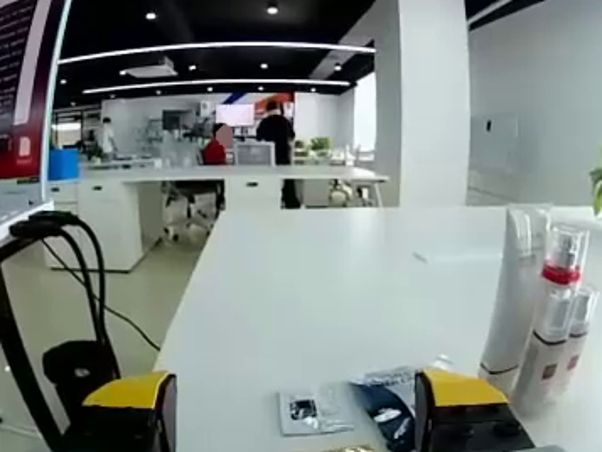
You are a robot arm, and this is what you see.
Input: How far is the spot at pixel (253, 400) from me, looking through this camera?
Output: Somewhere near 0.304 metres.
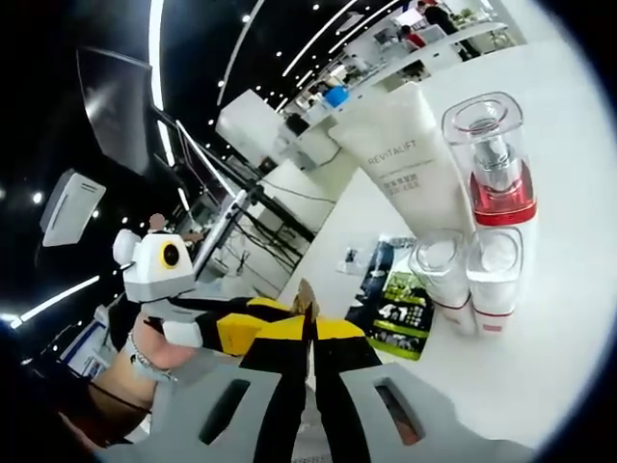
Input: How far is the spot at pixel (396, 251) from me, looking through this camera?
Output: Somewhere near 0.257 metres.
